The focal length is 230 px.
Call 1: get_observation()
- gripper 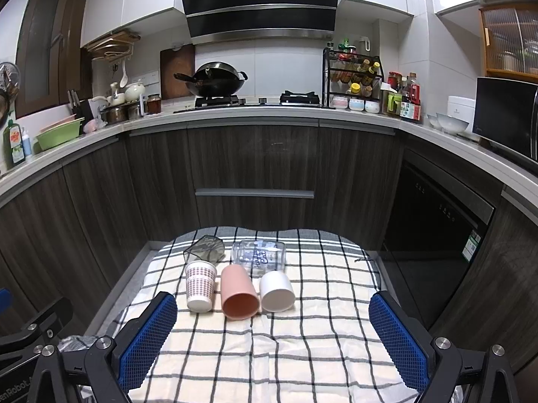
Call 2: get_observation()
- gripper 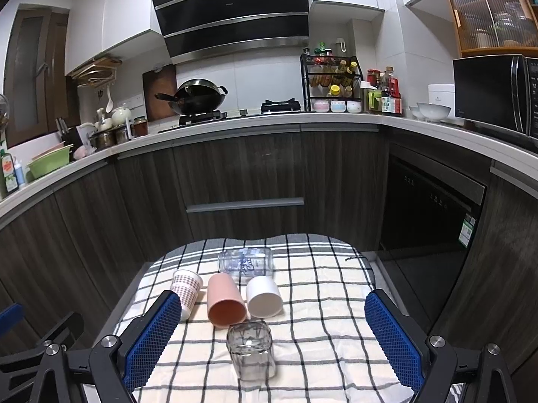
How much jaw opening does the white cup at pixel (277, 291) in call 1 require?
0.062m

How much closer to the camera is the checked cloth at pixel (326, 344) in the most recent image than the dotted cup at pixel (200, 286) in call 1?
0.072m

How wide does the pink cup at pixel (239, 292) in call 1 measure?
0.065m

